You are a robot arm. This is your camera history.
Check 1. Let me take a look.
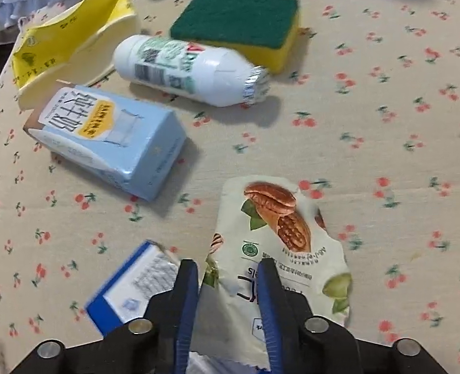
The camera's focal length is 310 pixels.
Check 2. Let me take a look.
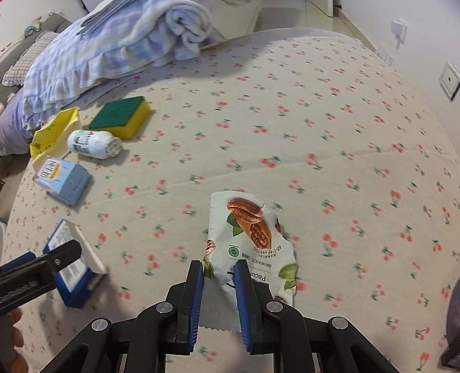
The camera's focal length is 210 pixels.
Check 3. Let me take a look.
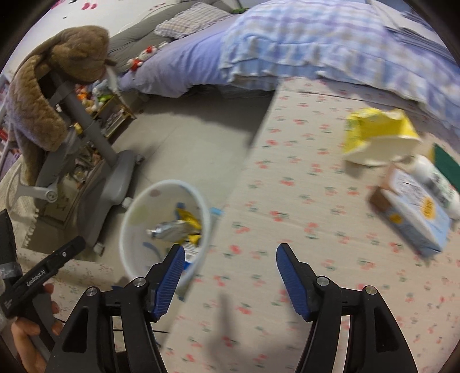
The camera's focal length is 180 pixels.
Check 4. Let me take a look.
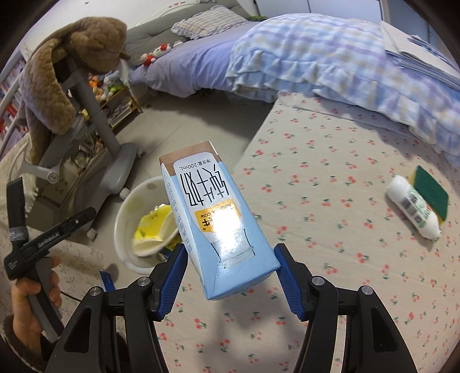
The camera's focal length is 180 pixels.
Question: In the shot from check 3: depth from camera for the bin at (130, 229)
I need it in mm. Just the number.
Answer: 296

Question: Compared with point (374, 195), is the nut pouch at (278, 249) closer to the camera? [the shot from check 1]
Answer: Yes.

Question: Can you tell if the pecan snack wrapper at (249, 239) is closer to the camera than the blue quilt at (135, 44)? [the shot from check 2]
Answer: Yes.

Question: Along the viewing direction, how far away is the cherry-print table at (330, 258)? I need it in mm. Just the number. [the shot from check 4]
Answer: 178

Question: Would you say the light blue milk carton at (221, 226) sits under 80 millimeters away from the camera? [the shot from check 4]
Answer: No.

